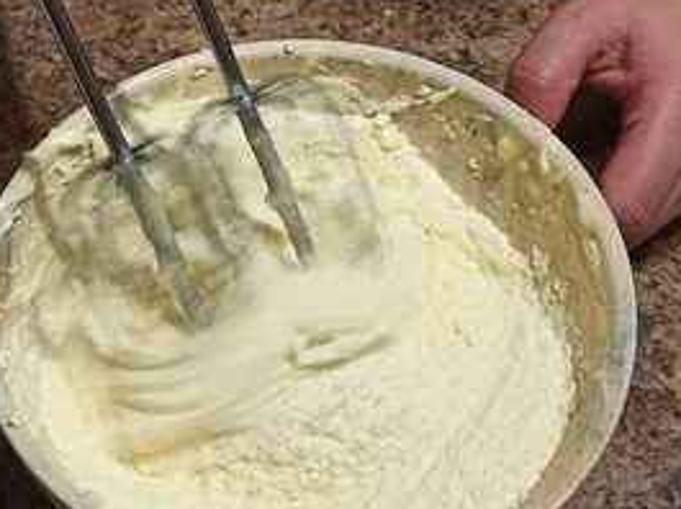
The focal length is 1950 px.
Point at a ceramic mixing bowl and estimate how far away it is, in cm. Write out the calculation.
Location: (489, 186)
Opposite edges: (32, 474), (607, 212)
Apparent size = √((607 - 32)² + (474 - 212)²) = 632 px
Physical size ≈ 21.0 cm
Distance = focal length · physical size / apparent size = 1950 · 21.0 / 632 = 64.8 cm
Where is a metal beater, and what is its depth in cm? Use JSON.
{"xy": [111, 127], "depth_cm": 62.5}
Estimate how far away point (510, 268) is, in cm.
67.6
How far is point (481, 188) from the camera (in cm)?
69.4
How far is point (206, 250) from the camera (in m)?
0.666
